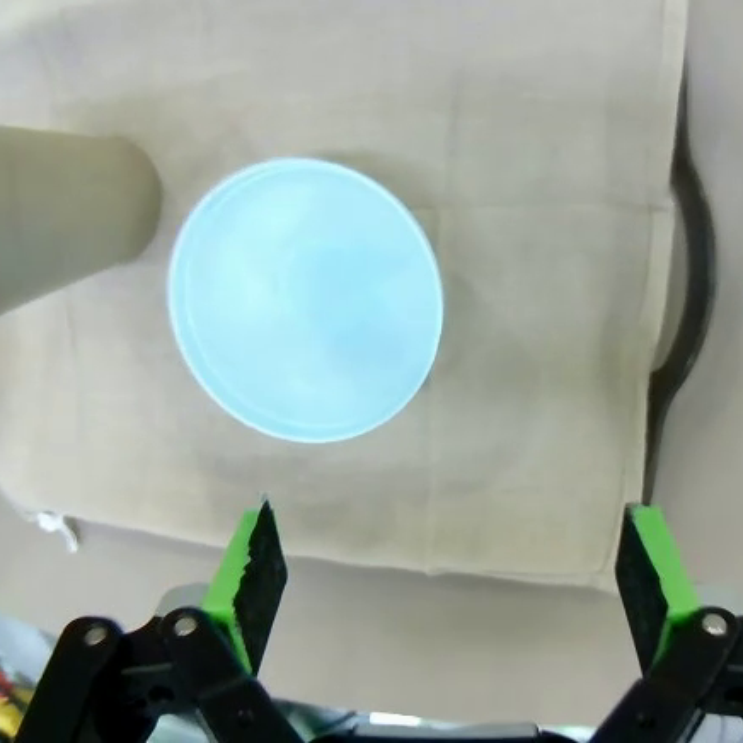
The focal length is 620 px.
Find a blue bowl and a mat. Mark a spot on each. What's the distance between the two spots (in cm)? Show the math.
Blue bowl: pixel (307, 302), depth ~ 24.0 cm
Mat: pixel (554, 149), depth ~ 25.7 cm
Gap in the image plane ~ 12.3 cm
Depth gap = 25.7 - 24.0 = 1.7 cm
Straight-line distance = sqrt(gap in the image plane**2 + depth gap**2) = sqrt(12.3**2 + 1.7**2) = 12.4 cm
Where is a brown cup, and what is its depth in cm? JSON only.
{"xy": [9, 232], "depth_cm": 17.1}
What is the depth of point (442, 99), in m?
0.256
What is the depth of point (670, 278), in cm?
26.4
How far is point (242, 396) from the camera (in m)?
0.252
